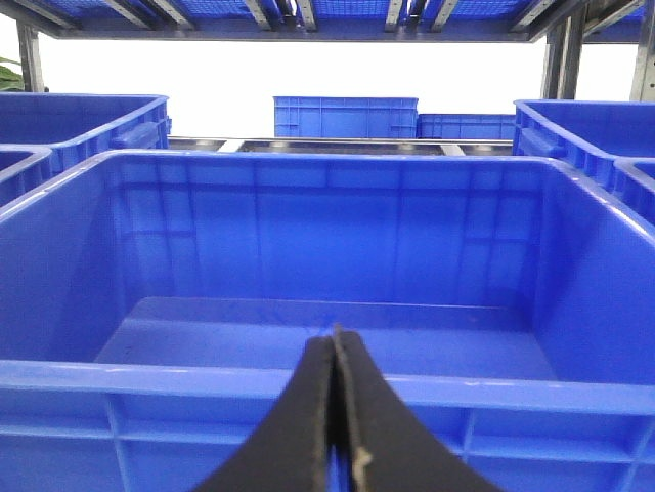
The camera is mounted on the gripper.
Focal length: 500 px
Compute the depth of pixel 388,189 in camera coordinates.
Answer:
47.7 cm
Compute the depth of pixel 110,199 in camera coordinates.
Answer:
46.9 cm
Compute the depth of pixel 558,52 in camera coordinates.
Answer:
185.4 cm
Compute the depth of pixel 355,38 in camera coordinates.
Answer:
201.8 cm
